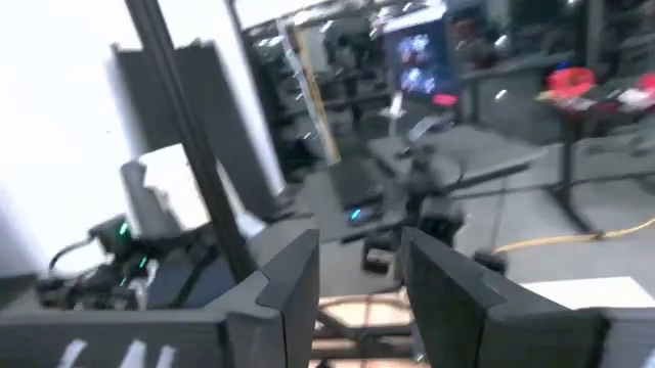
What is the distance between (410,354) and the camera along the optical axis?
25.61 inches

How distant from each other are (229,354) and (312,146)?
3.994 m

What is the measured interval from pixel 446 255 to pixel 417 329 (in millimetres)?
694

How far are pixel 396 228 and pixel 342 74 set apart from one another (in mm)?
2935

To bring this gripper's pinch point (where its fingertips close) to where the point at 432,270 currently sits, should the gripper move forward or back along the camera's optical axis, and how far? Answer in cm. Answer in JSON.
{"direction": "back", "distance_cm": 3.0}

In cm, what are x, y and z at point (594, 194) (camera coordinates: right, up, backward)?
(205.9, -7.9, -261.2)

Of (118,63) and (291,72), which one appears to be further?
(291,72)

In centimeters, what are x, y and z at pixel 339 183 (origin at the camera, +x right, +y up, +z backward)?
(2.0, 0.5, -138.0)

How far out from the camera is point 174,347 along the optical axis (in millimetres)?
37

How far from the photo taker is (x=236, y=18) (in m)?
3.531

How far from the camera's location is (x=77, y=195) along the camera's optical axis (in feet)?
9.033

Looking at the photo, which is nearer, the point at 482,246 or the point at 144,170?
the point at 144,170

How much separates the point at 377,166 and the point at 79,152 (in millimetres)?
2610

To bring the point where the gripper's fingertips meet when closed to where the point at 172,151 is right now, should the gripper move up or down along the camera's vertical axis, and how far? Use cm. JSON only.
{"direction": "up", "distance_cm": 19.6}

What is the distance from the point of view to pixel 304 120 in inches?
153.79

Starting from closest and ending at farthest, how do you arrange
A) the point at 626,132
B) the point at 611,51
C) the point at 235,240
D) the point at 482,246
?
the point at 235,240 → the point at 482,246 → the point at 611,51 → the point at 626,132

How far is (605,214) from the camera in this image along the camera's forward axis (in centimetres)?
235.2

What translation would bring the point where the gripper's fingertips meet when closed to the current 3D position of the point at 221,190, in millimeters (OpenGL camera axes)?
(-210, 8, -477)

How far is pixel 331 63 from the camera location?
3.627 meters

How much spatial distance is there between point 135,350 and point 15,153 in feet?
11.186

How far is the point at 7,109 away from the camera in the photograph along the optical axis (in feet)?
7.842

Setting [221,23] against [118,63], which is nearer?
[118,63]

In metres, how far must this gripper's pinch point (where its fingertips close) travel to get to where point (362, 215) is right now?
0.972

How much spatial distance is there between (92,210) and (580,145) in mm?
4787

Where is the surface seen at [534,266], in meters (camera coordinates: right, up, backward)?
(1.229, -0.502, -2.027)

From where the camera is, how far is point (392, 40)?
53.59 inches

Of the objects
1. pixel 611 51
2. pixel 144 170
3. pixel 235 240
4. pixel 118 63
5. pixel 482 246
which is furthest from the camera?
pixel 611 51
